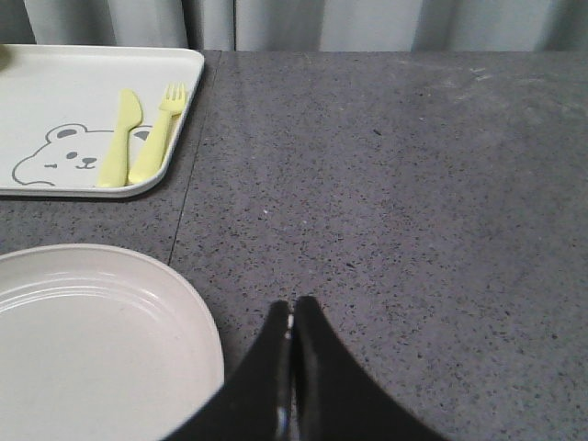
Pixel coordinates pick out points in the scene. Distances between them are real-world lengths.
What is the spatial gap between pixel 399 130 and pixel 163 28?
12.57 inches

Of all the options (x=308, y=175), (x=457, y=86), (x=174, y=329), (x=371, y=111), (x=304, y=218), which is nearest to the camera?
(x=174, y=329)

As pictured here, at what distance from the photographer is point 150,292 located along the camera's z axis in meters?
0.27

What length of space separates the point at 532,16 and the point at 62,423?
65.2 centimetres

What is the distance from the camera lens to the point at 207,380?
0.758 ft

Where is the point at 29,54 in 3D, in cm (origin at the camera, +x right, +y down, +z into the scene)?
(-30.8, -18.3, 53.7)

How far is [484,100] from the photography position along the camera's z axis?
492mm

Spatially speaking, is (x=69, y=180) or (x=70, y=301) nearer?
(x=70, y=301)

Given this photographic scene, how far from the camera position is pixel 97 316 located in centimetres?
27.2

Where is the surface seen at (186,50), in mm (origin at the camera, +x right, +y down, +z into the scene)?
(-124, -187, 535)

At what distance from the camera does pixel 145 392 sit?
239 mm

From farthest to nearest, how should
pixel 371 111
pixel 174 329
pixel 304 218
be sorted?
pixel 371 111 > pixel 304 218 > pixel 174 329

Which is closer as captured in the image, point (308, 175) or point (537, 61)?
point (308, 175)

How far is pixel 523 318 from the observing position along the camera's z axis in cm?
28.0

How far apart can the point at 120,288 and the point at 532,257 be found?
276 mm

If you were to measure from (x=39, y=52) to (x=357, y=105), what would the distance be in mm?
379

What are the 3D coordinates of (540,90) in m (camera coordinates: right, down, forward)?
(0.279, -0.134, 0.511)

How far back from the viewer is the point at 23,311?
0.27 metres

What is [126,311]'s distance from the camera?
0.27 metres

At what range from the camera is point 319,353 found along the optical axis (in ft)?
0.28

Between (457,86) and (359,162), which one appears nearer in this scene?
(359,162)

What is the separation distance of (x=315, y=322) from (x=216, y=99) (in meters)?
0.42

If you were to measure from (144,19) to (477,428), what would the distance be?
543 mm
